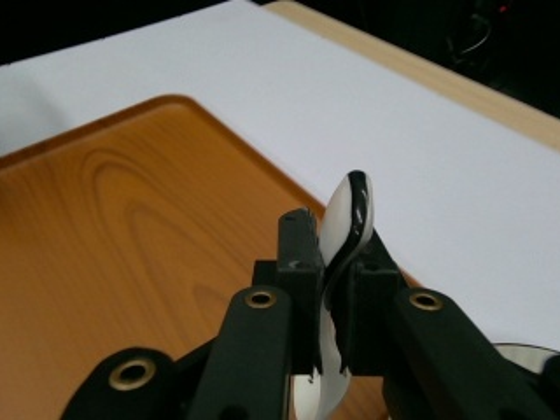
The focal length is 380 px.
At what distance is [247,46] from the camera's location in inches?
21.01

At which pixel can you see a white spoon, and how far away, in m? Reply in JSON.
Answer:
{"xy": [347, 224], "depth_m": 0.080}

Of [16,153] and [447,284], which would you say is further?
[16,153]

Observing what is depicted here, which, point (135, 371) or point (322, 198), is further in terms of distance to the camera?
point (322, 198)

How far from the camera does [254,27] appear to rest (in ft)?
1.884

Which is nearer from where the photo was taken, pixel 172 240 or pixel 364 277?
pixel 364 277

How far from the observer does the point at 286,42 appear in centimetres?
53.7

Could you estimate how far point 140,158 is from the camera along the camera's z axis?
0.371 metres

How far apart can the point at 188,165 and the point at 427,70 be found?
358 mm

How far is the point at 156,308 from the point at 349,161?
0.216m

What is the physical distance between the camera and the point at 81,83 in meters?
0.473

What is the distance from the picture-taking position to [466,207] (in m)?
0.325

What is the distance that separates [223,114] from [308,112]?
0.095m

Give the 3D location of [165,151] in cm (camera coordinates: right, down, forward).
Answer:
(-11.3, -5.8, 37.7)

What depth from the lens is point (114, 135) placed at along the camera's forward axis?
395 mm

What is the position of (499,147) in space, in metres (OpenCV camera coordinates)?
(0.220, -0.062, 0.378)

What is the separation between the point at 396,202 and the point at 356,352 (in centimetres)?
27.0

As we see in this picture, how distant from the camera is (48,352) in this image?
0.245 m
